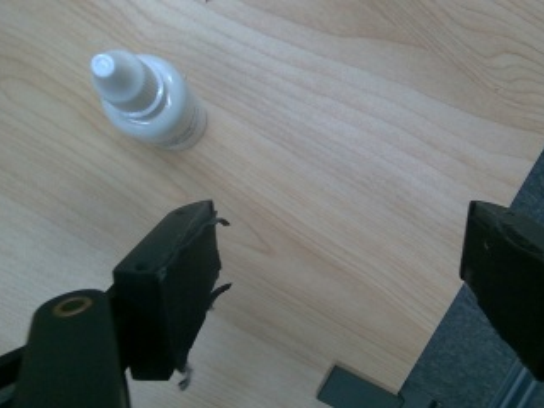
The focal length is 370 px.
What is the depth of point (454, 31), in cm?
19.5
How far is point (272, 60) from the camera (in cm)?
18.5
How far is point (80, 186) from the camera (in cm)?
17.8
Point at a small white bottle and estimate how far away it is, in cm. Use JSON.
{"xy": [152, 106], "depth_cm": 12.3}
